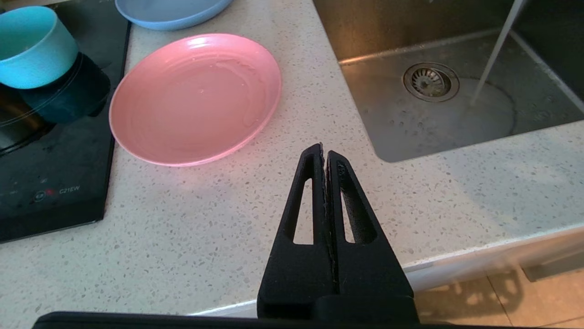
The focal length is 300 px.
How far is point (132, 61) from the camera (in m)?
0.411
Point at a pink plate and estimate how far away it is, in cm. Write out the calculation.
Location: (196, 98)
Endpoints: (115, 138), (276, 62)
Span in the image = √((276 − 115)² + (138 − 62)²) = 178 px
True span ≈ 19.8 cm
Distance = focal length × true span / span in the image = 300 × 19.8 / 178 = 33.4 cm
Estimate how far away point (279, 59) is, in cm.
39.4
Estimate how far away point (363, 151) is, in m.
0.314
